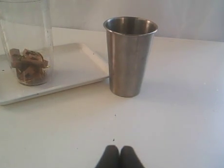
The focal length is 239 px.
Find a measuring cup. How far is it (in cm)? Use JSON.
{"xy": [25, 41], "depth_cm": 39.9}
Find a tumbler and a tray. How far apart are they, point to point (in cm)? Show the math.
Tumbler: pixel (129, 55), depth ≈ 38.3 cm
Tray: pixel (76, 65), depth ≈ 55.2 cm
Gap across the image ≈ 11.5 cm
Depth gap = 55.2 - 38.3 = 16.9 cm
Distance = √(gap across the image² + depth gap²) = √(11.5² + 16.9²) = 20.4 cm
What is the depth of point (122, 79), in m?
0.427
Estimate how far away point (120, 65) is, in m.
0.403
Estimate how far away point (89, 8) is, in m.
0.719
